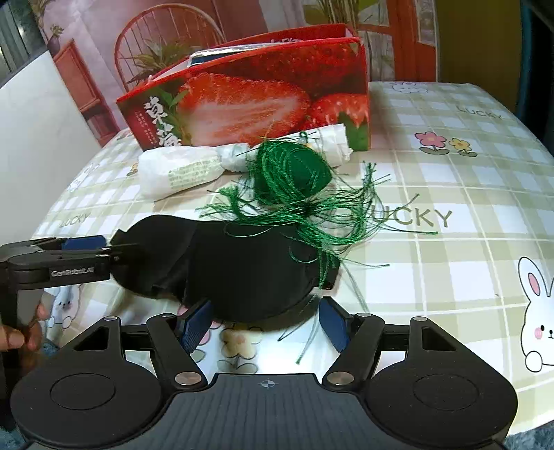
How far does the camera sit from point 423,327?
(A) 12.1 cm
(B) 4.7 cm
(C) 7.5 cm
(C) 7.5 cm
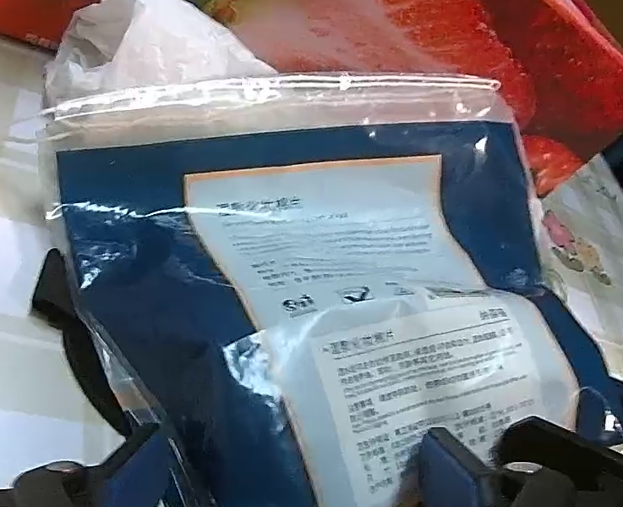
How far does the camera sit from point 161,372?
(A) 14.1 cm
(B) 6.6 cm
(A) 14.1 cm
